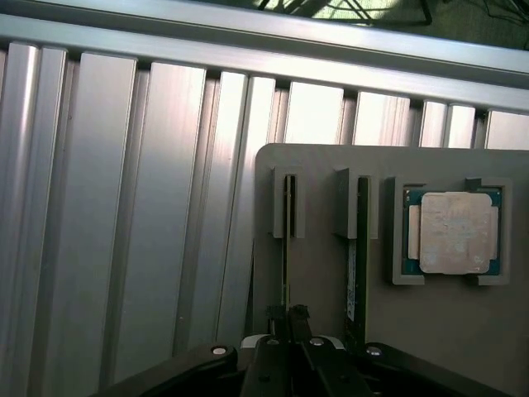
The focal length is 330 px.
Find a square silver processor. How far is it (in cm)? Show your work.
Position in the image: (452, 239)
Opposite edges: (409, 233), (497, 233)
Size in pixels = 497 - 409 = 88 px
True size ≈ 4.9 cm
Distance from the camera = focal length * true size / size in pixels = 330 * 4.9 / 88 = 18.4 cm
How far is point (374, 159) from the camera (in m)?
0.185
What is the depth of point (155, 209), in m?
0.187
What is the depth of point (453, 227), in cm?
17.3
